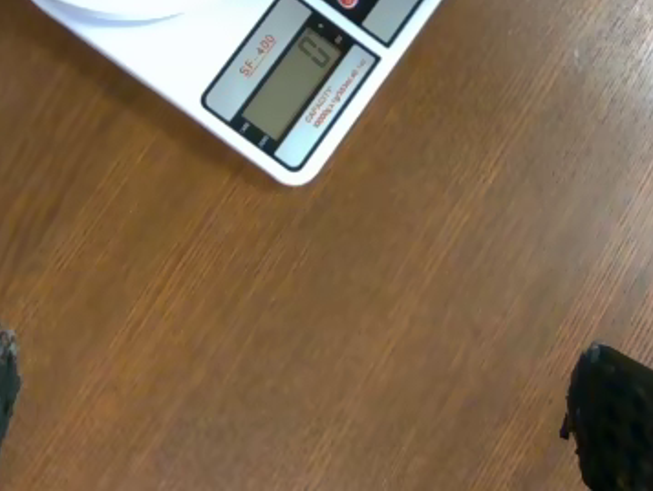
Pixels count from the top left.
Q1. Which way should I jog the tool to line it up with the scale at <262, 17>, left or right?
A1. Left, as far as I can tell.

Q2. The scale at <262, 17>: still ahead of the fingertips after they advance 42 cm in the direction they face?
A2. Nope.

